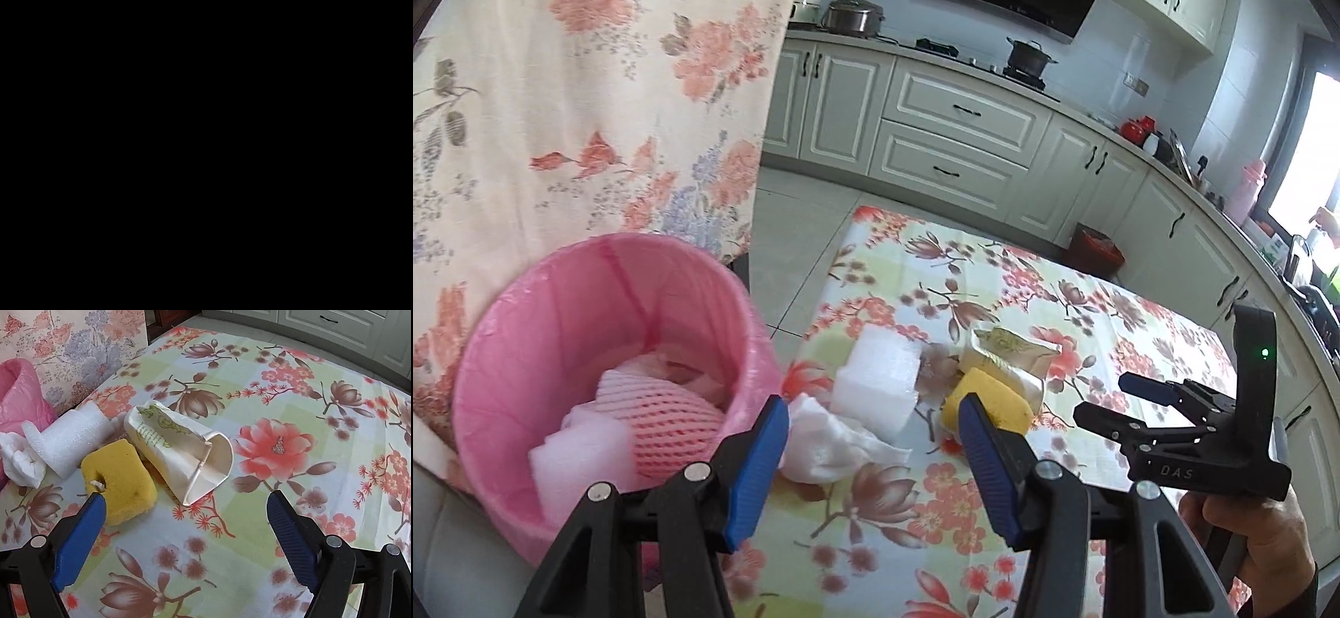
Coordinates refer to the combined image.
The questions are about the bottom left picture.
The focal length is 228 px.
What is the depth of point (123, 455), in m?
0.189
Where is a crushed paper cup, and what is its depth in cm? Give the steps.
Pixel: (178, 450)
Opposite edges: (149, 402), (217, 487)
Size in pixels = √((217 - 149)² + (487 - 402)²) = 109 px
True size ≈ 9.4 cm
Depth = focal length × true size / size in pixels = 228 × 9.4 / 109 = 19.7 cm
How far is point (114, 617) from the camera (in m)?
0.129
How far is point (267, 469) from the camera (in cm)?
19.5
